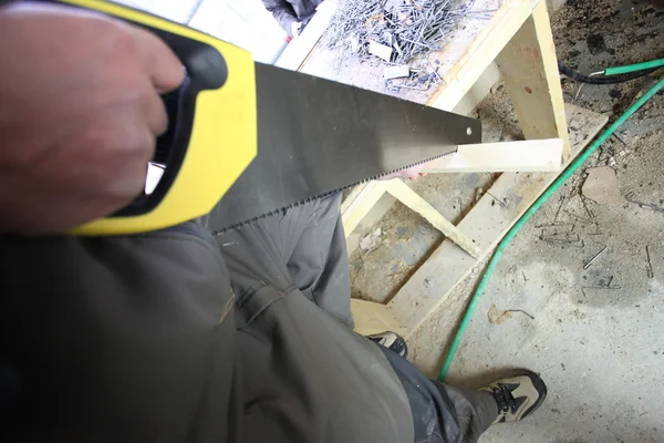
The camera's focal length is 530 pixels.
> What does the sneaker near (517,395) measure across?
roughly 0.10 m
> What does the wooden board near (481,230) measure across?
roughly 0.11 m
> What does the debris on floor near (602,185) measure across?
roughly 0.12 m
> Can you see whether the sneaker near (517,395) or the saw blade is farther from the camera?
the sneaker
